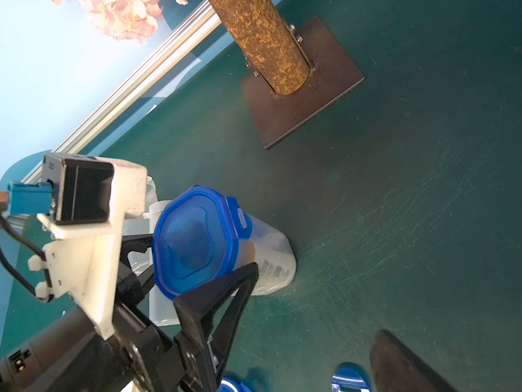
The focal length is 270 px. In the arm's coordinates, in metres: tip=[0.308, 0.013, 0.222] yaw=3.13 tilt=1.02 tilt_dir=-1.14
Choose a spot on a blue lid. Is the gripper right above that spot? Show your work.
Blue lid: pixel (195, 238)
Going straight down, the gripper lands at: (365, 337)
Error right in the image: about -0.088 m
Error up in the image: about 0.069 m
Image right, in the arm's axes = (cos(yaw), sin(yaw)) = (cos(3.13), sin(3.13)) = (-1.000, 0.012)
Image up, in the arm's axes = (-sin(yaw), cos(yaw)) = (-0.012, -1.000)
Move = error right * image right + error up * image up = -0.088 * (-1.000, 0.012) + 0.069 * (-0.012, -1.000) = (0.087, -0.070) m
Goal = tip + move = (0.308, 0.013) + (0.087, -0.070) = (0.395, -0.057) m
Distance to move = sqrt(0.087^2 + (-0.070)^2) = 0.112 m
Lined up (within 0.02 m)? 0.112 >= 0.02, so no
